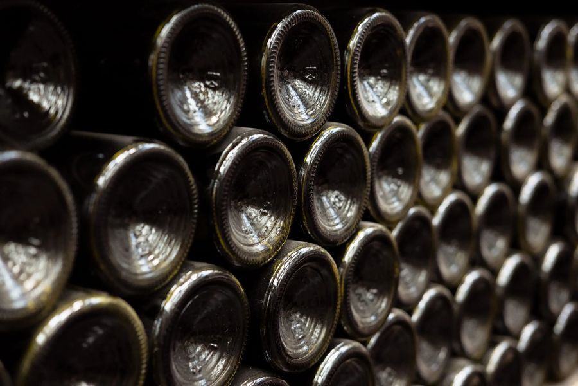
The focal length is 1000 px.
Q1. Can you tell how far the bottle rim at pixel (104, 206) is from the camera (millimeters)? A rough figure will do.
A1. 495

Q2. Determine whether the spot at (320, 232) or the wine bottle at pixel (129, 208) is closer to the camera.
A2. wine bottle at pixel (129, 208)

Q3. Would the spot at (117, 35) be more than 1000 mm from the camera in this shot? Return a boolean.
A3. False

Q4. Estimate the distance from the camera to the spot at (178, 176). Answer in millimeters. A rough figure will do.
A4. 531

